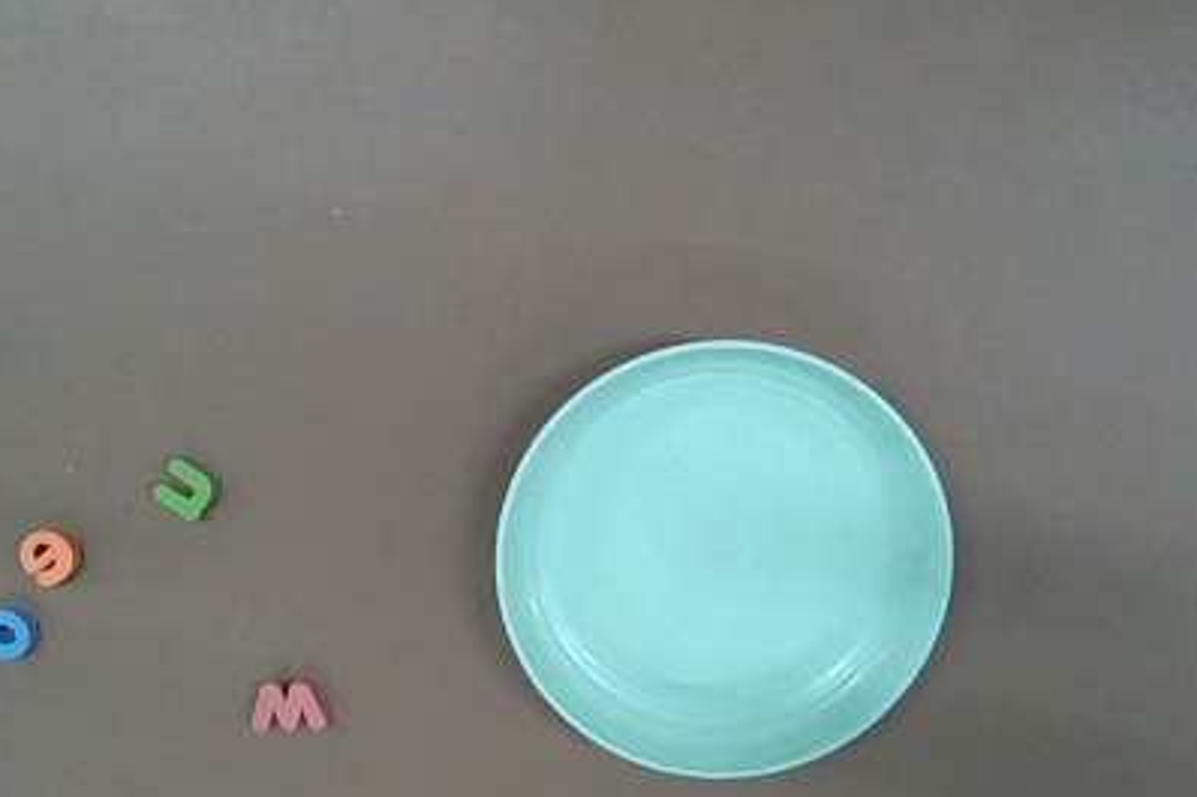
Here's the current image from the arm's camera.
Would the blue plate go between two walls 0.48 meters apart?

Yes.

